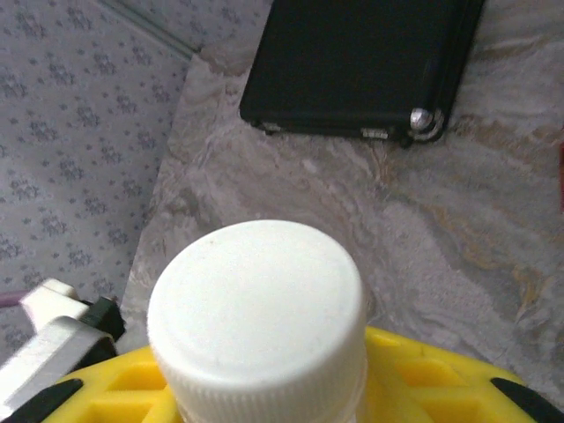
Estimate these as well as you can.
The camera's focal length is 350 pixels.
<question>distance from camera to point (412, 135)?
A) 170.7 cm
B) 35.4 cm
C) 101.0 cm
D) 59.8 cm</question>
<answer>B</answer>
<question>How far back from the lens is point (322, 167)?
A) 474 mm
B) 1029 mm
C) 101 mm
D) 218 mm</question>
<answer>A</answer>
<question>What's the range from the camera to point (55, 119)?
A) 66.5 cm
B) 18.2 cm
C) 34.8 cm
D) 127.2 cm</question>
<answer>A</answer>
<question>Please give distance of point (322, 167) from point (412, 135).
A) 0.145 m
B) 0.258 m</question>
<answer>A</answer>
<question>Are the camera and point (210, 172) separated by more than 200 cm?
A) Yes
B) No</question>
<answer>B</answer>
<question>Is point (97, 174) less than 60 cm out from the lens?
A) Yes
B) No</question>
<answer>B</answer>
